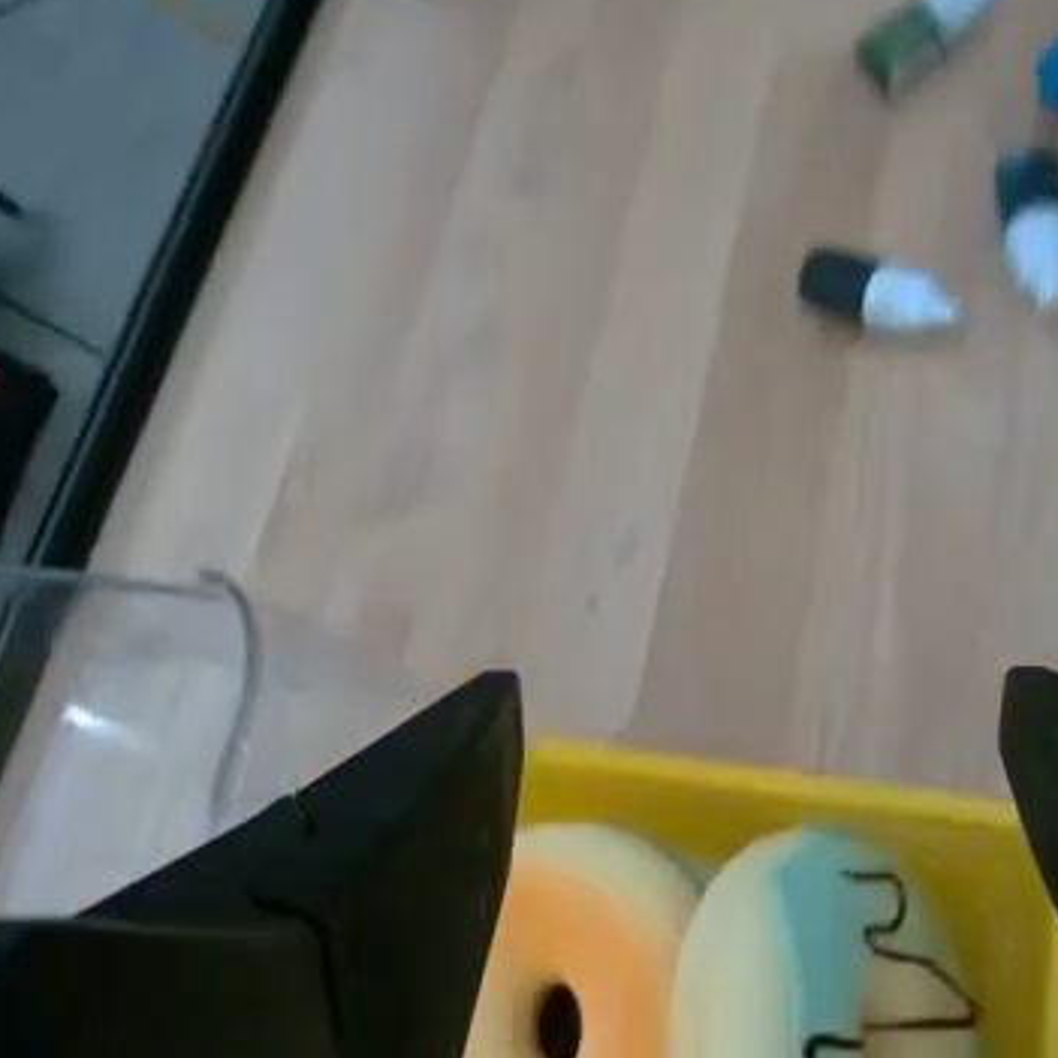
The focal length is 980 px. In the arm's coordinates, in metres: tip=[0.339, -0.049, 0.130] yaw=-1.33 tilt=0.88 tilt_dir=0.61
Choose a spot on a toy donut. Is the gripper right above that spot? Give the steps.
Toy donut: at (815, 960)
Going straight down, the gripper lands at: (919, 826)
Offset right in the image ≈ -0.020 m
Offset up in the image ≈ -0.024 m
Image right, in the arm's axes = (cos(yaw), sin(yaw)) = (cos(-1.33), sin(-1.33)) = (0.238, -0.971)
Image up, in the arm's axes = (-sin(yaw), cos(yaw)) = (0.971, 0.238)
Move = offset right × image right + offset up × image up = -0.020 × (0.238, -0.971) + (-0.024) × (0.971, 0.238) = (-0.028, 0.014) m
Goal = tip + move = (0.339, -0.049) + (-0.028, 0.014) = (0.311, -0.035) m
Length of the move = √((-0.028)² + 0.014²) = 0.031 m
Lined up (within 0.02 m)? 0.031 ≥ 0.02, so no
